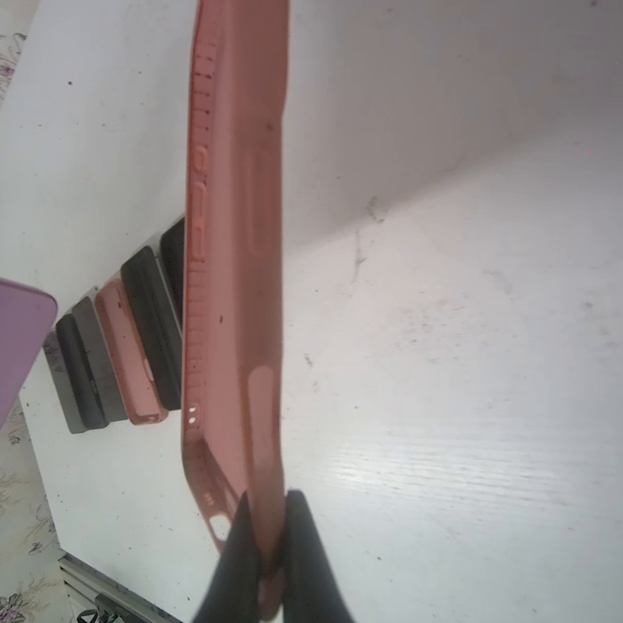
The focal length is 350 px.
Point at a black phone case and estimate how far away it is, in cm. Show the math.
Location: (69, 338)
Opposite edges: (61, 318), (97, 428)
Size in the image = √((97 − 61)² + (428 − 318)²) = 116 px
Physical size ≈ 15.1 cm
Depth = focal length × physical size ÷ size in the image = 350 × 15.1 ÷ 116 = 45.6 cm
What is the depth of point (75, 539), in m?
0.647
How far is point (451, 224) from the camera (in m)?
0.171
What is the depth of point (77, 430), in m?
0.529
